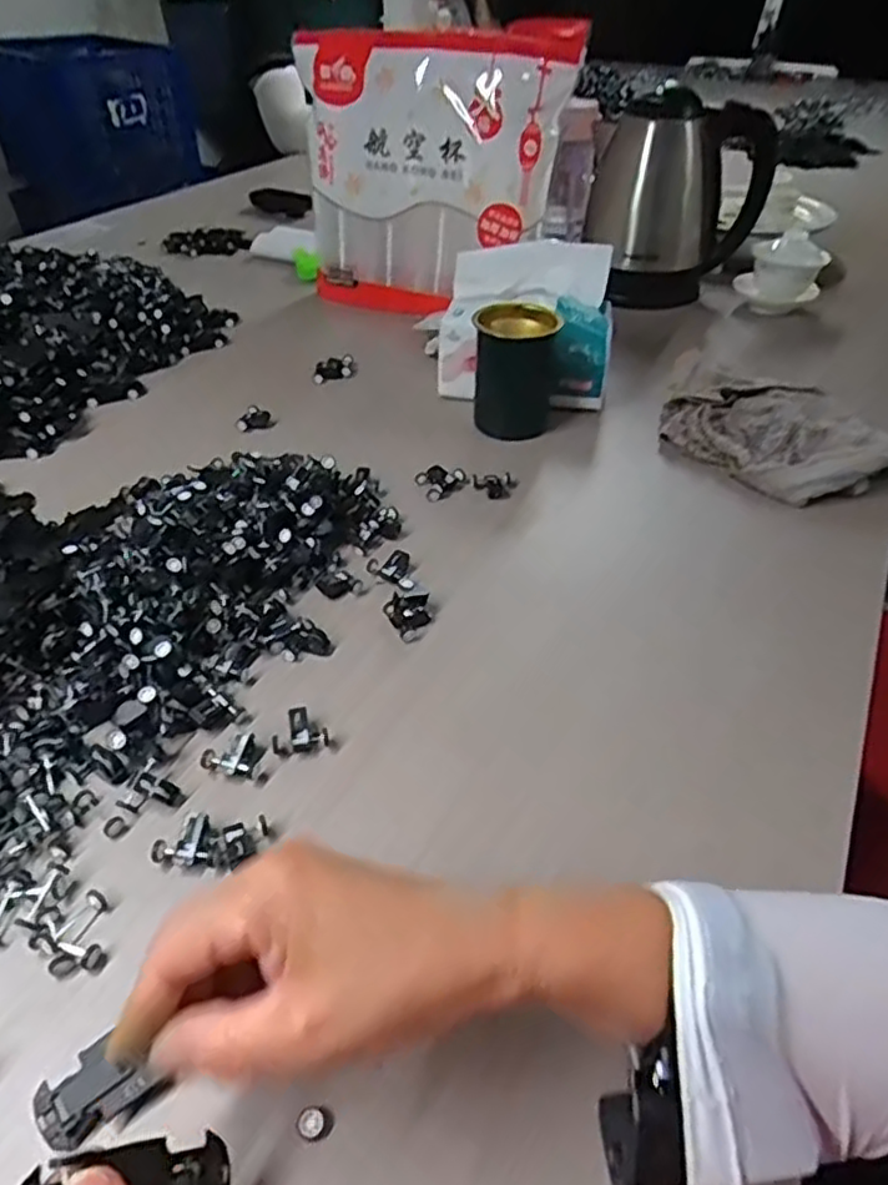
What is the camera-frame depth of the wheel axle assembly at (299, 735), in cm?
43.7
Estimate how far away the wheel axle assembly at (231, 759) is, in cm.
42.5
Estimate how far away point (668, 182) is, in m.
0.882
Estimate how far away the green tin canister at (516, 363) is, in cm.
70.5
